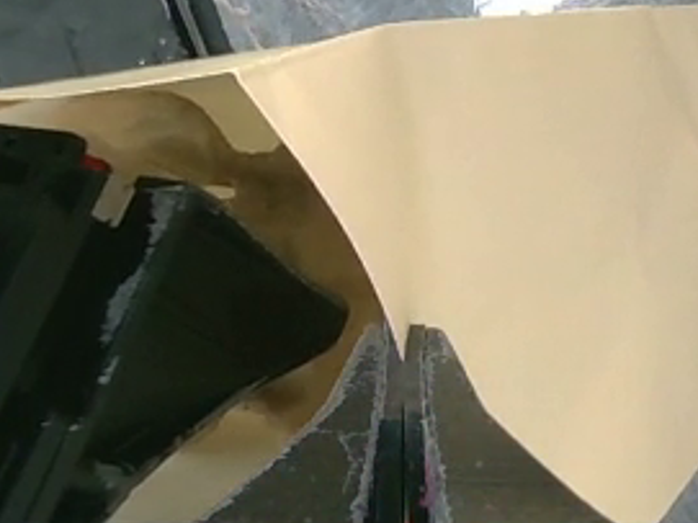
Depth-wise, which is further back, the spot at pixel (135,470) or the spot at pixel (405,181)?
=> The spot at pixel (135,470) sits farther back.
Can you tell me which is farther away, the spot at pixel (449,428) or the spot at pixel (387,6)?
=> I think the spot at pixel (387,6).
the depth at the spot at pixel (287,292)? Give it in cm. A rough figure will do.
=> Somewhere near 25 cm.
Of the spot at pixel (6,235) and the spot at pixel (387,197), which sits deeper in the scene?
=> The spot at pixel (6,235) is further away.
